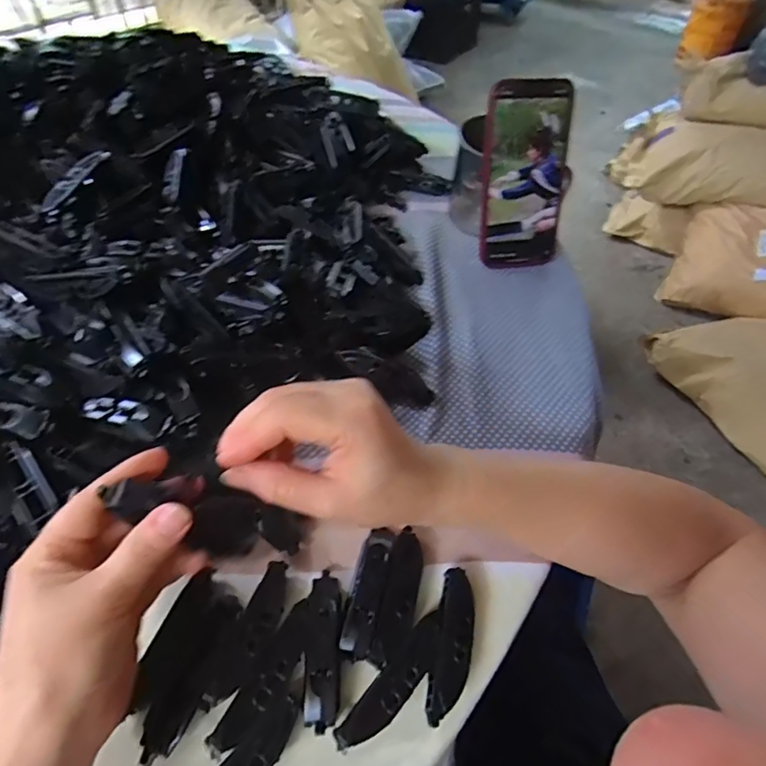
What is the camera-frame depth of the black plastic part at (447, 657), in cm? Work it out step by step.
Edges: (459, 566), (436, 727)
Physical span across the view ≈ 8.9 cm
Span in the image = √((459 − 436)² + (727 − 566)²) = 163 px
Focal length ≈ 550 px
Distance from the camera = focal length × physical span ÷ span in the image = 550 × 8.9 ÷ 163 = 30.0 cm
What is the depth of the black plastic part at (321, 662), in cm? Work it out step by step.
Edges: (325, 569), (319, 735)
Physical span across the view ≈ 9.0 cm
Span in the image = √((325 − 319)² + (735 − 569)²) = 166 px
Distance from the camera = focal length × physical span ÷ span in the image = 550 × 9.0 ÷ 166 = 29.8 cm
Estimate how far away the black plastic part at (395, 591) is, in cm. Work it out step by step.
Edges: (410, 528), (380, 669)
Physical span across the view ≈ 8.3 cm
Span in the image = √((410 − 380)² + (669 − 528)²) = 144 px
Distance from the camera = focal length × physical span ÷ span in the image = 550 × 8.3 ÷ 144 = 31.7 cm
